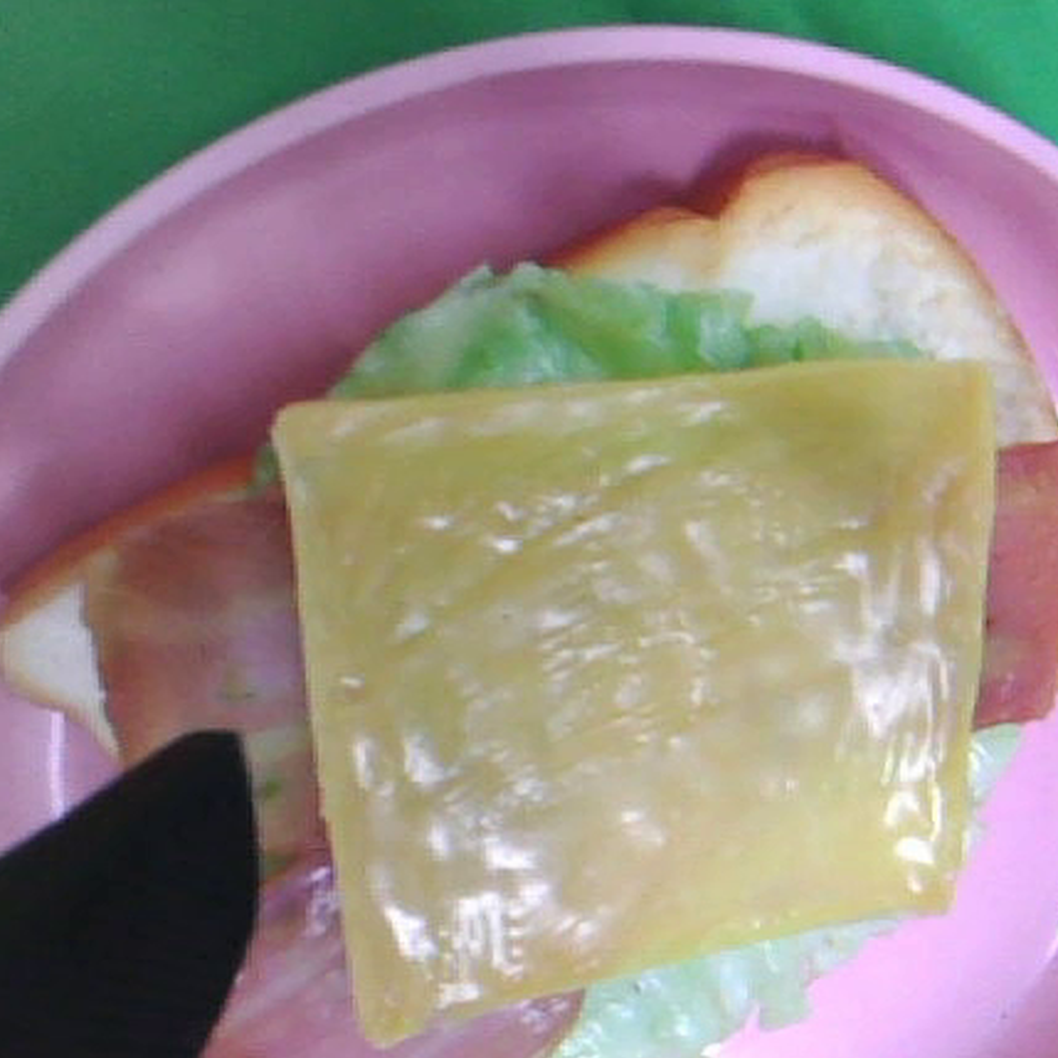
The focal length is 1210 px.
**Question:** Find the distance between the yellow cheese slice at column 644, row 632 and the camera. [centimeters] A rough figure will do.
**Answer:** 16 cm.

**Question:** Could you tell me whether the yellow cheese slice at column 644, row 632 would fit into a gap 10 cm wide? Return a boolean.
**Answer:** True

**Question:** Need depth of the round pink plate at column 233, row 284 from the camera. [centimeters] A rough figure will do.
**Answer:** 15 cm.

